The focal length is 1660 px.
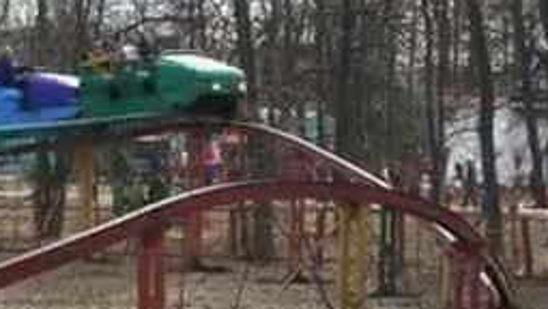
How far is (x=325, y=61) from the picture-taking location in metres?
42.2

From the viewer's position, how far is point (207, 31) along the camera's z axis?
38.5 m

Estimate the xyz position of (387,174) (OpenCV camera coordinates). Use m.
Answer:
(2.29, 0.41, 33.51)

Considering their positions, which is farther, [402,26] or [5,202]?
[402,26]

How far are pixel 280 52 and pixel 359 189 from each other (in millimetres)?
28513

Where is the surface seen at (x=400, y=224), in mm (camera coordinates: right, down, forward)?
(1880, 1036, 24724)

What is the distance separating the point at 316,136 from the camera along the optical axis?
42.0 metres

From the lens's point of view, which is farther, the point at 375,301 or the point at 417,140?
the point at 417,140

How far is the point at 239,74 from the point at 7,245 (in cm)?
770

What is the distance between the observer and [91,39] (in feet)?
128

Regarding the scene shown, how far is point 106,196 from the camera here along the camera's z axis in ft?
148

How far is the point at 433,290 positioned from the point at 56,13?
22732mm

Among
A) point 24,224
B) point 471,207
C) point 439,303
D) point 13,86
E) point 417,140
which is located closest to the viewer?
point 439,303

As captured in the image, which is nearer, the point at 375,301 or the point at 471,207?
the point at 375,301

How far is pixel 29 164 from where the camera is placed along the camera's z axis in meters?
38.6

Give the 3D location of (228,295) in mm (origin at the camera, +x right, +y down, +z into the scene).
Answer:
(-620, 1932, 22820)

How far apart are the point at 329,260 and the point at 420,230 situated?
223 cm

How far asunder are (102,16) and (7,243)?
1377 cm

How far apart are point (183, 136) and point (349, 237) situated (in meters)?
12.6

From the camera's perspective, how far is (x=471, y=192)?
46.6m

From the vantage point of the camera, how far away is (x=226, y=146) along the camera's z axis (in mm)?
30722

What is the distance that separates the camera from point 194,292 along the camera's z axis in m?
23.3

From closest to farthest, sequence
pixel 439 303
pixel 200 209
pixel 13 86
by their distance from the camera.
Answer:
pixel 200 209, pixel 439 303, pixel 13 86
